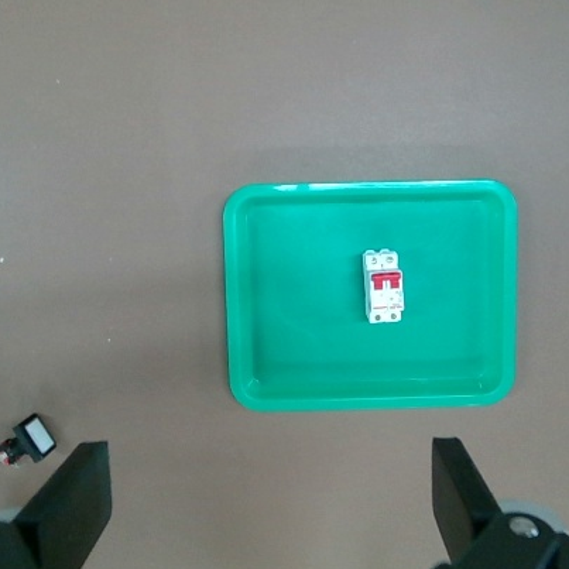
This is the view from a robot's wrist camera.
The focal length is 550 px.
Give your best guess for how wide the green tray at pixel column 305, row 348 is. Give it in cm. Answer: 33.5 centimeters
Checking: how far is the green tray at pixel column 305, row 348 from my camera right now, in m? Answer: 0.659 meters
